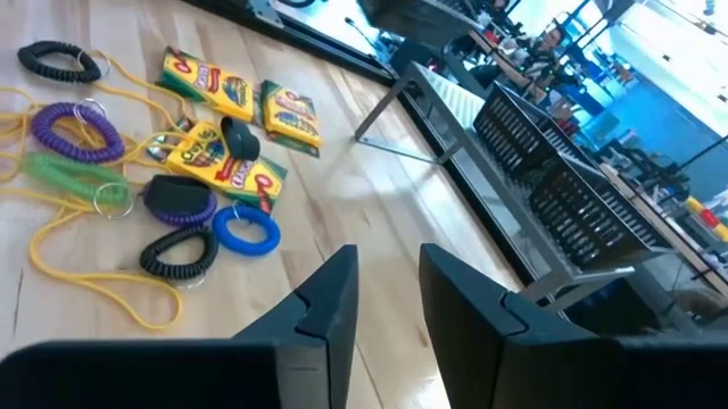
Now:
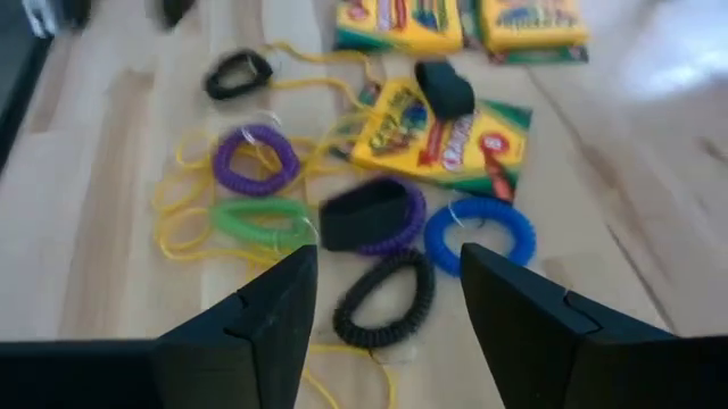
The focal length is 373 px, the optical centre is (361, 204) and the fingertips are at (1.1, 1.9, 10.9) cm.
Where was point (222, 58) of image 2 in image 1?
[49, 44]
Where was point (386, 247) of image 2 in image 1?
[188, 219]
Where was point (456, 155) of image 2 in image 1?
[241, 180]
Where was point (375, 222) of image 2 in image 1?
[189, 198]
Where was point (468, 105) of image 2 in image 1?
[255, 154]
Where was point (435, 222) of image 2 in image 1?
[221, 214]
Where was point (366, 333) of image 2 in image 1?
[166, 268]
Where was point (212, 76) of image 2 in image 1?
[35, 54]
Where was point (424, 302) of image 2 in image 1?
[209, 260]
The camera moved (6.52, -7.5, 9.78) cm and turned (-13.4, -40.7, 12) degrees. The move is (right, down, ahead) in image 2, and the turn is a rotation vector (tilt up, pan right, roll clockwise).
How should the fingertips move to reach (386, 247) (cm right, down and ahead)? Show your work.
Same point in image 1: (188, 219)
Lens distortion: small
Corrected for the turn = (188, 219) rotated by (13.4, 40.7, -12) degrees = (463, 136)
Parallax in y = 136 - 247 = -111 px
Pixels from centre = 136 - 204 = -68 px
Depth = (focal length × move down - pixels from centre × move ahead) / parallax = (373 × (-7.5) - (-68) × 9.78) / (-111) = (-2797.5 - (-665.04)) / (-111) = -2132.46 / (-111) = 19.2 cm
Right of the camera = (x - centre x) × depth / focal length = (386 - 361) × 19.2 / 373 = 1.3 cm
Down from the camera = (y - centre y) × depth / focal length = (247 - 204) × 19.2 / 373 = 2.2 cm
Offset = (right, down, depth) - fingertips = (1.3, 2.2, 19.2) - (1.1, 1.9, 10.9) = (0.2, 0.3, 8.3) cm
Between the fingers? no
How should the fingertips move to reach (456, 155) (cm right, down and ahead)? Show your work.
Same point in image 1: (241, 180)
Lens distortion: small
Corrected for the turn = (241, 180) rotated by (13.4, 40.7, -12) degrees = (505, 82)
Parallax in y = 82 - 155 = -73 px
Pixels from centre = 82 - 204 = -122 px
Depth = (focal length × move down - pixels from centre × move ahead) / parallax = (373 × (-7.5) - (-122) × 9.78) / (-73) = (-2797.5 - (-1193.16)) / (-73) = -1604.34 / (-73) = 22.0 cm
Right of the camera = (x - centre x) × depth / focal length = (456 - 361) × 22.0 / 373 = 5.6 cm
Down from the camera = (y - centre y) × depth / focal length = (155 - 204) × 22.0 / 373 = -2.9 cm
Offset = (right, down, depth) - fingertips = (5.6, -2.9, 22.0) - (1.1, 1.9, 10.9) = (4.5, -4.8, 11.1) cm
Between the fingers? no
